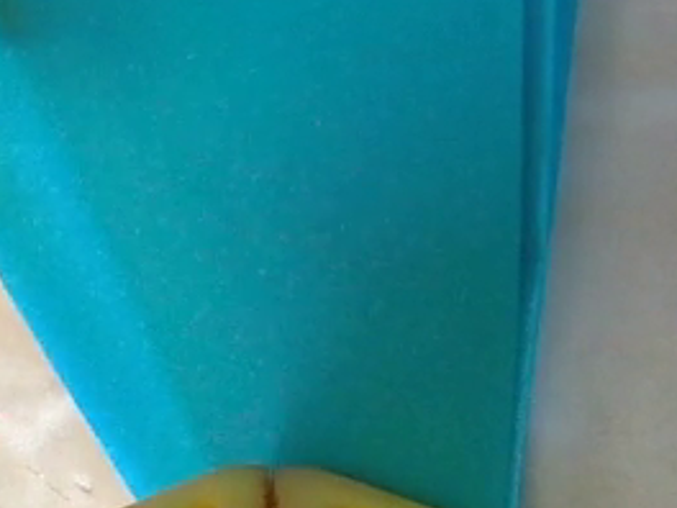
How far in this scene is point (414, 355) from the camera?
0.084m

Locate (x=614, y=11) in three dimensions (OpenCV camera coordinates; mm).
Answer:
(19, -17, 70)

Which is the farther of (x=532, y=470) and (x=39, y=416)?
(x=39, y=416)

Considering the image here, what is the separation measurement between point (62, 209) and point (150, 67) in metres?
0.020

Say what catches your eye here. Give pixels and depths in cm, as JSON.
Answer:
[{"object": "paper", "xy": [229, 152], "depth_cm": 8.7}]

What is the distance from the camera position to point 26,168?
0.101 metres

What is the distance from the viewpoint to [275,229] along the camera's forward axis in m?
0.087

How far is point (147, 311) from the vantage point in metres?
0.098

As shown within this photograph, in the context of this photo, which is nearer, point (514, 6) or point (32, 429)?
point (514, 6)

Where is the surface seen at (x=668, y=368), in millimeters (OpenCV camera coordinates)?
(24, 8, 75)

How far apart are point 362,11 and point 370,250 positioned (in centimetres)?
1.9

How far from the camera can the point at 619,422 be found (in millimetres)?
78

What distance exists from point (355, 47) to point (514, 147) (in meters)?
0.015

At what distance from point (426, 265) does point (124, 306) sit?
3.4 cm

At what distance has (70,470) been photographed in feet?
0.366

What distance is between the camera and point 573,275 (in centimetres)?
7.7

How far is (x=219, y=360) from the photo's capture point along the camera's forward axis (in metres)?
0.094
